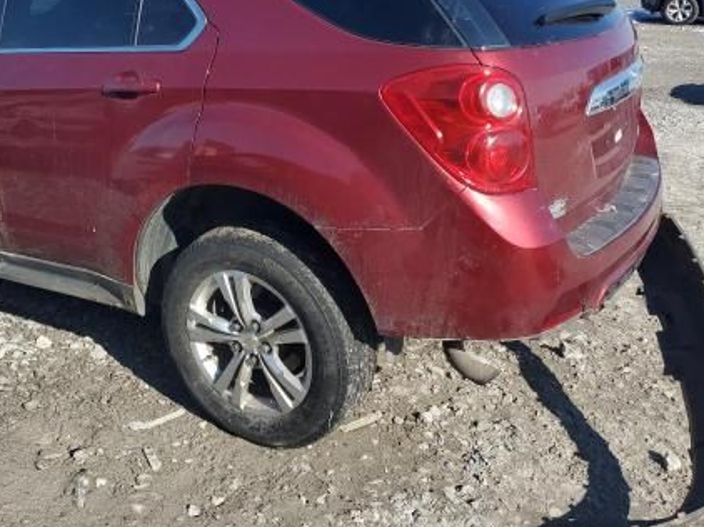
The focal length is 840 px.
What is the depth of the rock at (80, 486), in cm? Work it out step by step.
Endpoints: (85, 468), (77, 508)
Physical span ≈ 13.6 cm
Span in pixels = √((85 − 77)² + (508 − 468)²) = 41 px
Distance from the camera = focal length × physical span ÷ span in pixels = 840 × 13.6 ÷ 41 = 278.6 cm
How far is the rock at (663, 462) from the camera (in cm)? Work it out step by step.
Endpoints: (649, 456), (681, 459)
Physical span ≈ 11.4 cm
Span in pixels = √((681 − 649)² + (459 − 456)²) = 32 px
Distance from the camera = focal length × physical span ÷ span in pixels = 840 × 11.4 ÷ 32 = 299.2 cm
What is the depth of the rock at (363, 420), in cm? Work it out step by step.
Endpoints: (339, 430), (382, 415)
Physical span ≈ 17.3 cm
Span in pixels = √((382 − 339)² + (430 − 415)²) = 46 px
Distance from the camera = focal length × physical span ÷ span in pixels = 840 × 17.3 ÷ 46 = 315.9 cm
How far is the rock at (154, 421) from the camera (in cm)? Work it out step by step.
Endpoints: (128, 429), (187, 412)
Physical span ≈ 23.4 cm
Span in pixels = √((187 − 128)² + (429 − 412)²) = 61 px
Distance from the camera = focal length × physical span ÷ span in pixels = 840 × 23.4 ÷ 61 = 322.2 cm
